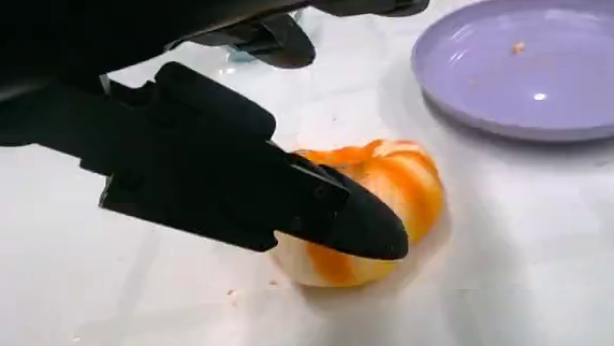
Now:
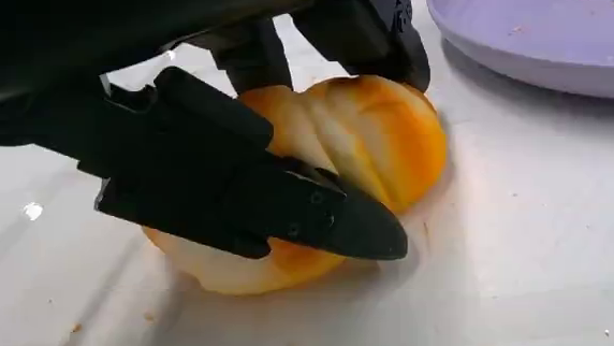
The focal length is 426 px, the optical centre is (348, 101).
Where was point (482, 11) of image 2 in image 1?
[448, 65]
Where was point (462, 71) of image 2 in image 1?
[436, 115]
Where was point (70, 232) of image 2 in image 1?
[192, 238]
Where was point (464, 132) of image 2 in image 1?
[439, 161]
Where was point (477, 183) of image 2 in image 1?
[448, 195]
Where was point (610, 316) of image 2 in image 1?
[514, 262]
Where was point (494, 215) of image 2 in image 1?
[458, 214]
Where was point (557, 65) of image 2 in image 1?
[493, 123]
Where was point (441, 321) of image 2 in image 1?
[434, 271]
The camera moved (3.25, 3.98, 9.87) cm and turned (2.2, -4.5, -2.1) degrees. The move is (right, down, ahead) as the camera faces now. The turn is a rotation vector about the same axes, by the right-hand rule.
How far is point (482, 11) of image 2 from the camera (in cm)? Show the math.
Match in image 1: (448, 65)
Lens distortion: small
With the camera's turn undone = (448, 65) rotated by (-2.2, 4.5, 2.1) degrees = (485, 85)
Disparity in y = 85 - 11 = 74 px
Pixels from centre = 85 - 101 = -16 px
Depth = (focal length · move down - pixels from centre · move ahead) / disparity = (426 · 3.98 - (-16) · 9.87) / 74 = (1695.48 - (-157.92)) / 74 = 1853.4 / 74 = 25.0 cm
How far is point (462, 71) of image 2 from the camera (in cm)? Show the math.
Match in image 1: (436, 115)
Lens distortion: small
With the camera's turn undone = (436, 115) rotated by (-2.2, 4.5, 2.1) degrees = (471, 136)
Disparity in y = 136 - 71 = 65 px
Pixels from centre = 136 - 101 = 35 px
Depth = (focal length · move down - pixels from centre · move ahead) / disparity = (426 · 3.98 - 35 · 9.87) / 65 = (1695.48 - 345.45) / 65 = 1350.03 / 65 = 20.8 cm
